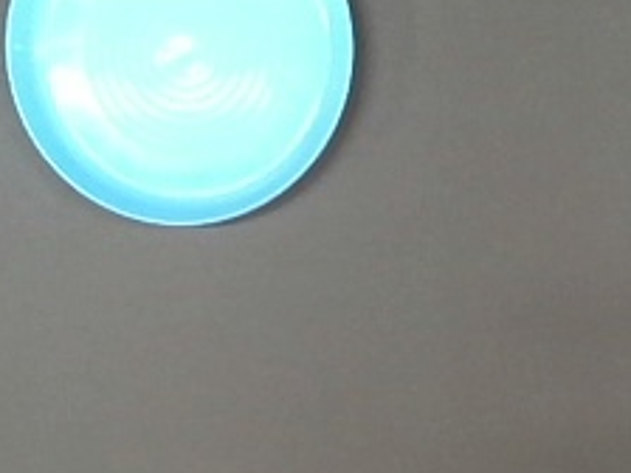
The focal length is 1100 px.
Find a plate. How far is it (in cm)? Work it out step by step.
Pixel: (181, 23)
Edge pixels: (7, 46), (350, 46)
Span in pixels = 350 - 7 = 343 px
Actual span ≈ 18.4 cm
Depth = focal length · actual span / span in pixels = 1100 · 18.4 / 343 = 59.0 cm
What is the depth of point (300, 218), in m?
0.603
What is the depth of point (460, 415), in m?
0.615
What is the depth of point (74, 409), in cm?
62.2
